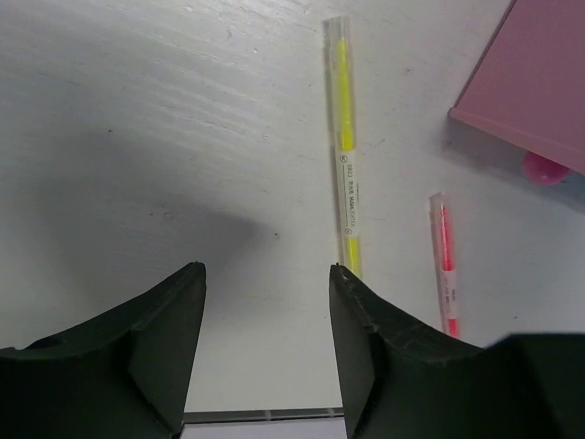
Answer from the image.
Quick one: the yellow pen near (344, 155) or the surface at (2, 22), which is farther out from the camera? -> The yellow pen near (344, 155)
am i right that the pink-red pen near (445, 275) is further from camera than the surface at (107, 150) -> Yes
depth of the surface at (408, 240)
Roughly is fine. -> 23cm
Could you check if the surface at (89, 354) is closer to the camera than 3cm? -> No
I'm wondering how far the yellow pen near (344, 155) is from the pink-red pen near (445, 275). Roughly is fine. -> 12cm
